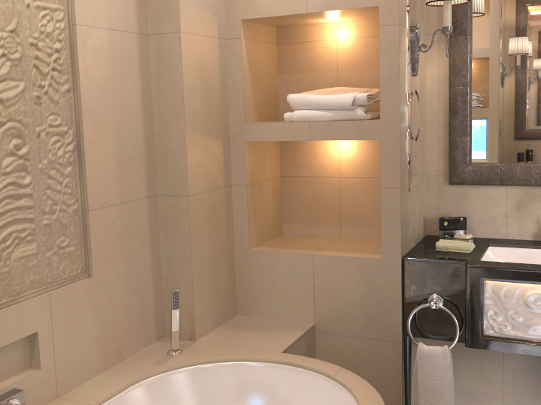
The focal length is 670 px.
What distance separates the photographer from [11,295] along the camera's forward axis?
2.05m

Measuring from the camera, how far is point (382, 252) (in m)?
2.73

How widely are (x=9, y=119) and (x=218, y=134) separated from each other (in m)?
1.01

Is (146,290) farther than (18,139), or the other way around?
(146,290)

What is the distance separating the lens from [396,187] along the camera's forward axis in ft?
8.76

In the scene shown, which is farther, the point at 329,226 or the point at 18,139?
the point at 329,226

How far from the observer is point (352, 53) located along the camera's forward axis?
3048mm

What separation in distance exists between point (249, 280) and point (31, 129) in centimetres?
127

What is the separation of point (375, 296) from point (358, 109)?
78cm

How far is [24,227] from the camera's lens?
2088 millimetres

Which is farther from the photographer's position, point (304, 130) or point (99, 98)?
point (304, 130)

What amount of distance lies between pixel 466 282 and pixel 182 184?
1.17 metres

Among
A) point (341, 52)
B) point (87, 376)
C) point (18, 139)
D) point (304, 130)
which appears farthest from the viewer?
point (341, 52)

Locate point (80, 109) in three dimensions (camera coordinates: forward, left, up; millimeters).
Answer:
(2281, 656, 320)

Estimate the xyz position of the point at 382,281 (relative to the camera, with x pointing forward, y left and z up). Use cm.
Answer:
(275, -46, -33)

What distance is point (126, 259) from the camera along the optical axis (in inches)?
99.8

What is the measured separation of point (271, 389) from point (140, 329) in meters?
0.57

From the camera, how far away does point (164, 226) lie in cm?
271

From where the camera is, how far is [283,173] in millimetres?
3275

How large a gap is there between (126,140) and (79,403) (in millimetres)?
956

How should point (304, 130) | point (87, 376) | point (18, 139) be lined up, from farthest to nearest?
1. point (304, 130)
2. point (87, 376)
3. point (18, 139)

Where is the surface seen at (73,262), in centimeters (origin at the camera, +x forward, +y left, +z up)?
(230, 68, -21)

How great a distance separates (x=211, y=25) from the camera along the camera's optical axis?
277cm
